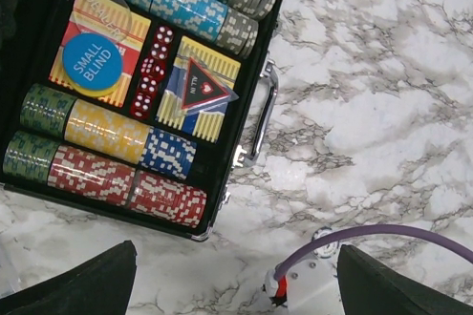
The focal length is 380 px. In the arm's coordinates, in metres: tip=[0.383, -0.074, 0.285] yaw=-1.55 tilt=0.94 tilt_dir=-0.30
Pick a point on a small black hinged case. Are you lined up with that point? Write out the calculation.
Small black hinged case: pixel (12, 16)
Where the gripper would land if lowered vertically: (150, 226)
Offset right in the image ≈ -0.111 m
Offset up in the image ≈ 0.171 m
Image right, in the arm's axes = (cos(yaw), sin(yaw)) = (cos(-1.55), sin(-1.55)) = (0.021, -1.000)
Image up, in the arm's axes = (-sin(yaw), cos(yaw)) = (1.000, 0.021)
Move = offset right × image right + offset up × image up = -0.111 × (0.021, -1.000) + 0.171 × (1.000, 0.021) = (0.169, 0.115) m
Target = tip + move = (0.383, -0.074) + (0.169, 0.115) = (0.552, 0.041) m
Distance to move = √(0.169² + 0.115²) = 0.204 m
Lined up (within 0.02 m)? 0.204 ≥ 0.02, so no
